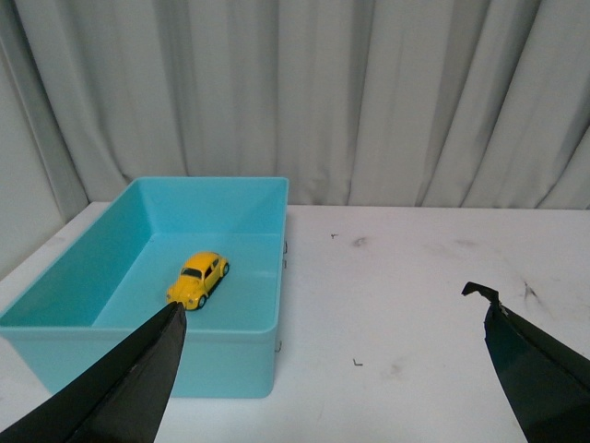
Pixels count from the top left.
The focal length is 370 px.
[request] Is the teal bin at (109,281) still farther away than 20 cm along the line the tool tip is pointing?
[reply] yes
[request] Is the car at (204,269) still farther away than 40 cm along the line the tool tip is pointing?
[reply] no
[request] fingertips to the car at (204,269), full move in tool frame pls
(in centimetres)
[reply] left 12.0 cm, then down 20.4 cm, then forward 29.0 cm
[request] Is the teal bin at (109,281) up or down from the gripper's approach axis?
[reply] down
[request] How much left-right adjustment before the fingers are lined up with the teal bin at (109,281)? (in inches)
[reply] left 9.7 in
